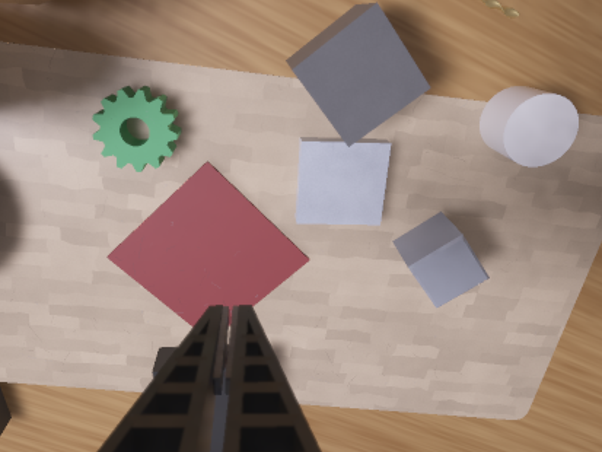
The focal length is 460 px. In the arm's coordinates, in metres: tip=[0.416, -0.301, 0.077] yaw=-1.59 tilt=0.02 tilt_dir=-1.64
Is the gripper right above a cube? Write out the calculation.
Cube: at (359, 72)
Spot straight below the gripper: (241, 180)
Error right in the image: about 0.051 m
Error up in the image: about 0.062 m
Image right, in the arm's axes = (cos(yaw), sin(yaw)) = (cos(-1.59), sin(-1.59)) = (-0.019, -1.000)
Image up, in the arm's axes = (-sin(yaw), cos(yaw)) = (1.000, -0.019)
Move = error right * image right + error up * image up = 0.051 * (-0.019, -1.000) + 0.062 * (1.000, -0.019) = (0.061, -0.052) m
New position = tip + move = (0.416, -0.301) + (0.061, -0.052) = (0.477, -0.353) m
Length of the move = sqrt(0.061^2 + (-0.052)^2) = 0.080 m
Lined up (within 0.02 m)? 0.080 >= 0.02, so no
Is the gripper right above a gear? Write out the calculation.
Gear: at (121, 134)
Spot straight below the gripper: (241, 180)
Error right in the image: about -0.059 m
Error up in the image: about 0.028 m
Image right, in the arm's axes = (cos(yaw), sin(yaw)) = (cos(-1.59), sin(-1.59)) = (-0.019, -1.000)
Image up, in the arm's axes = (-sin(yaw), cos(yaw)) = (1.000, -0.019)
Move = error right * image right + error up * image up = -0.059 * (-0.019, -1.000) + 0.028 * (1.000, -0.019) = (0.029, 0.058) m
New position = tip + move = (0.416, -0.301) + (0.029, 0.058) = (0.445, -0.243) m
Length of the move = sqrt(0.029^2 + 0.058^2) = 0.065 m
Lined up (within 0.02 m)? 0.065 >= 0.02, so no
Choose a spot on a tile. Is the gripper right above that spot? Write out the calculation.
Tile: at (207, 250)
Spot straight below the gripper: (241, 180)
Error right in the image: about -0.020 m
Error up in the image: about -0.041 m
Image right, in the arm's axes = (cos(yaw), sin(yaw)) = (cos(-1.59), sin(-1.59)) = (-0.019, -1.000)
Image up, in the arm's axes = (-sin(yaw), cos(yaw)) = (1.000, -0.019)
Move = error right * image right + error up * image up = -0.020 * (-0.019, -1.000) + (-0.041) * (1.000, -0.019) = (-0.041, 0.021) m
New position = tip + move = (0.416, -0.301) + (-0.041, 0.021) = (0.375, -0.280) m
Length of the move = sqrt((-0.041)^2 + 0.021^2) = 0.046 m
Lined up (within 0.02 m)? 0.046 >= 0.02, so no
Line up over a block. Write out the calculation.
Block: at (440, 260)
Spot straight below the gripper: (241, 180)
Error right in the image: about 0.102 m
Error up in the image: about -0.033 m
Image right, in the arm's axes = (cos(yaw), sin(yaw)) = (cos(-1.59), sin(-1.59)) = (-0.019, -1.000)
Image up, in the arm's axes = (-sin(yaw), cos(yaw)) = (1.000, -0.019)
Move = error right * image right + error up * image up = 0.102 * (-0.019, -1.000) + (-0.033) * (1.000, -0.019) = (-0.035, -0.101) m
New position = tip + move = (0.416, -0.301) + (-0.035, -0.101) = (0.381, -0.402) m
Length of the move = sqrt((-0.035)^2 + (-0.101)^2) = 0.107 m
Lined up already (within 0.02 m)? 0.107 >= 0.02, so no
